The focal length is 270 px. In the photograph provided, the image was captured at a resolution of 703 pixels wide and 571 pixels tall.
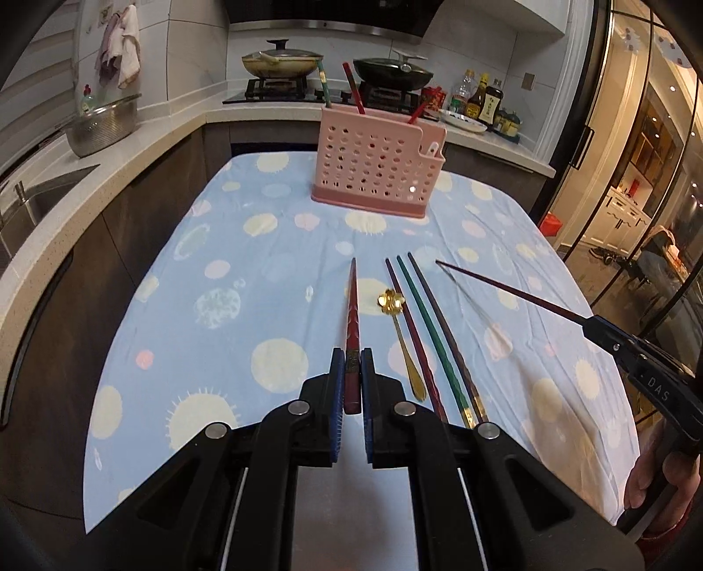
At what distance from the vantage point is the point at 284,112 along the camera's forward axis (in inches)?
26.01

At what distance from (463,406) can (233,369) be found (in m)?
0.203

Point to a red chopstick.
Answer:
(351, 316)

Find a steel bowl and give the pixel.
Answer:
[103,128]

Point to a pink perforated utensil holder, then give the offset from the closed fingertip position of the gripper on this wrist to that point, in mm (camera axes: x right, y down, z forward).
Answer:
(373, 164), offset (30, -202, 219)

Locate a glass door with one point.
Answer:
[637,175]

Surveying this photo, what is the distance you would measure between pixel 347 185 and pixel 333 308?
203 mm

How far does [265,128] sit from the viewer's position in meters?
0.699

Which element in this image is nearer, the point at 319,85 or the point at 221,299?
the point at 221,299

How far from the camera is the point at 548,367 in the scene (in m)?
0.251

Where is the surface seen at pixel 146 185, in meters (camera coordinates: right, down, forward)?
(-0.449, -0.218, 0.433)

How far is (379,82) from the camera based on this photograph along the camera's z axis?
0.801 meters

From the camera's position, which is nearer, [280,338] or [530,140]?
[280,338]

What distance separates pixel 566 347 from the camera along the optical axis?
0.907 ft

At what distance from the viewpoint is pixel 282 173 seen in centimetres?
44.3

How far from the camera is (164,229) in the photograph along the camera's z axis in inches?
21.72

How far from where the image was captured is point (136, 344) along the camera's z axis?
19.5cm

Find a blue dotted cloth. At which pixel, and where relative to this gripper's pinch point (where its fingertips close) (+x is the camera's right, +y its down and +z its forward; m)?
[246,272], offset (-0.115, -0.048, 0.148)

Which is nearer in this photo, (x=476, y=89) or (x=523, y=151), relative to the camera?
(x=523, y=151)

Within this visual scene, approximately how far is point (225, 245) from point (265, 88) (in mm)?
886

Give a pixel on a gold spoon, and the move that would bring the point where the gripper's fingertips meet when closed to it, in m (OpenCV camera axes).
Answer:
(402, 338), offset (0.049, 0.017, 0.125)

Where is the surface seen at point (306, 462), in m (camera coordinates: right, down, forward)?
(-0.013, 0.050, 0.064)

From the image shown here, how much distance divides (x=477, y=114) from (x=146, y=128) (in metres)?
1.297
